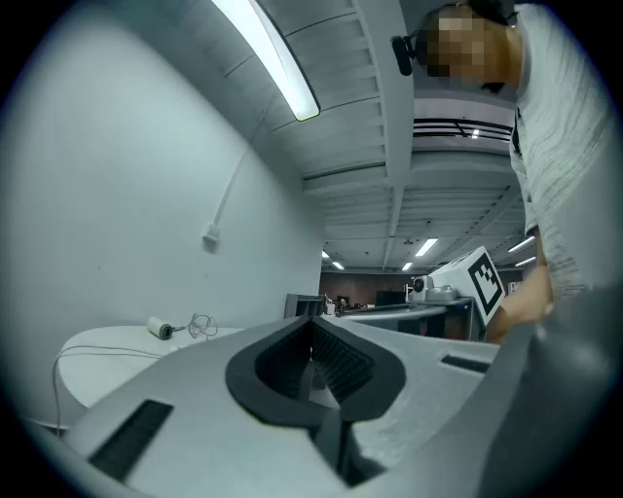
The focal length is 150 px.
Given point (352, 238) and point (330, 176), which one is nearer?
point (330, 176)

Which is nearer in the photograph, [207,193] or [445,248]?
[207,193]

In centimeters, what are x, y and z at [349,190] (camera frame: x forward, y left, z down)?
(215.8, -62.0, -89.5)

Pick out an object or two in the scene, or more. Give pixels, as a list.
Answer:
- hair dryer [160,329]

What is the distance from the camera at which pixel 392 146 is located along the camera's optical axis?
1.074 m

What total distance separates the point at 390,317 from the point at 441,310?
0.167 feet

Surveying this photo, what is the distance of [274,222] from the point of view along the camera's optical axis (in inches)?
55.45

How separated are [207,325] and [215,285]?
256 mm

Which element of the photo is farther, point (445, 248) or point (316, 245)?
point (445, 248)

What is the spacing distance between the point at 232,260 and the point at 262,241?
13.69 inches

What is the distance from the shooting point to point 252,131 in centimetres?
106.5

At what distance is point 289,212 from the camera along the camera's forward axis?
1.657 m

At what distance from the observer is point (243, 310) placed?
101.4cm

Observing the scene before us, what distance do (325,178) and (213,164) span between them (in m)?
1.419

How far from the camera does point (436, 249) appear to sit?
3.378 m

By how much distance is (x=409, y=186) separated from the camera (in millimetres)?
1861

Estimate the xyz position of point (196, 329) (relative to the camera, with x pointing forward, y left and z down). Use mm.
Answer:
(635, 637, 459)

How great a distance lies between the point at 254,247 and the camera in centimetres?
115.3
